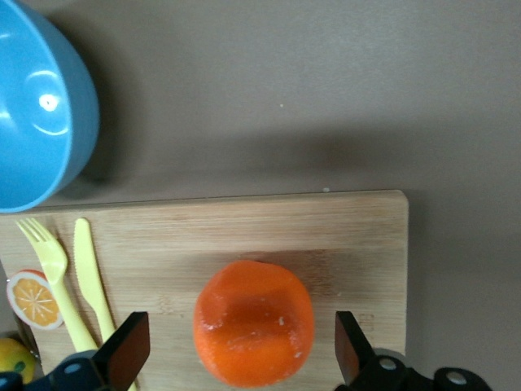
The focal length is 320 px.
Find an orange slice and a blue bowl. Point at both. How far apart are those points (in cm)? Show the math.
Orange slice: at (29, 295), depth ≈ 27.0 cm
Blue bowl: at (50, 110), depth ≈ 22.0 cm
Offset across the image ≈ 15.4 cm
Depth offset = 27.0 − 22.0 = 5.0 cm
Straight-line distance = √(offset across the image² + depth offset²) = √(15.4² + 5.0²) = 16.2 cm
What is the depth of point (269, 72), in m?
0.197
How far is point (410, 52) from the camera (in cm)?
17.9
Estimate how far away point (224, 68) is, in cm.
20.1
